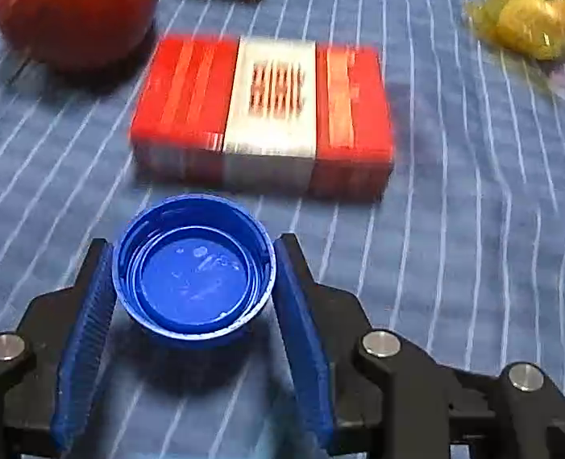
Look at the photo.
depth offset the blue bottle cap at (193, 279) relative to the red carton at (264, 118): -4.0 centimetres.
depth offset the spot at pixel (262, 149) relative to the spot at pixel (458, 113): -4.1 centimetres.
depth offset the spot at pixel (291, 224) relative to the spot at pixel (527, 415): 9.6 centimetres.
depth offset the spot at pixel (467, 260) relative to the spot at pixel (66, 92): -2.9 centimetres.
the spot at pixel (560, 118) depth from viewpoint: 20.2 centimetres.
